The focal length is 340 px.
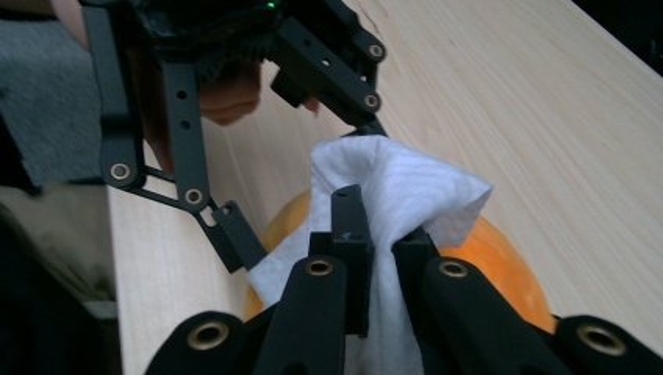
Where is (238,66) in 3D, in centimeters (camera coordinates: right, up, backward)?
(-4.1, 5.4, -15.1)

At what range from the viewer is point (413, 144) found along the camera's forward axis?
0.925ft

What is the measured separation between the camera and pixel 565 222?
26.6 cm

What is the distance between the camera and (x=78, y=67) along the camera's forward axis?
3.747ft

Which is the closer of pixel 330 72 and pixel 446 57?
pixel 330 72

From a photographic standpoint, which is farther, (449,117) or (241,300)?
(449,117)

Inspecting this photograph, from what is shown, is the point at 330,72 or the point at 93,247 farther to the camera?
the point at 93,247

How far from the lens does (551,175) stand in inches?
11.44

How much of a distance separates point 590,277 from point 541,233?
4.2 cm

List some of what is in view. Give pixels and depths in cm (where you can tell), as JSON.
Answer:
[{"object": "wipe", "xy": [407, 188], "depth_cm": 9.4}, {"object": "plush", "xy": [501, 258]}]

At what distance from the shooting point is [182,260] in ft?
0.66

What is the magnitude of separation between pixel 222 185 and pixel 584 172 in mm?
307

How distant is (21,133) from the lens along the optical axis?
0.98 metres

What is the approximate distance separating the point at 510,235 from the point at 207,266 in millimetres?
212

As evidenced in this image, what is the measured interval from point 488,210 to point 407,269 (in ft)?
0.68

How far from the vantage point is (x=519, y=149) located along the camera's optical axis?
11.89 inches

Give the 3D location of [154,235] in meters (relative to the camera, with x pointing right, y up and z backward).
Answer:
(-0.107, -0.029, -0.205)

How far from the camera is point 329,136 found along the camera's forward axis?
0.888ft
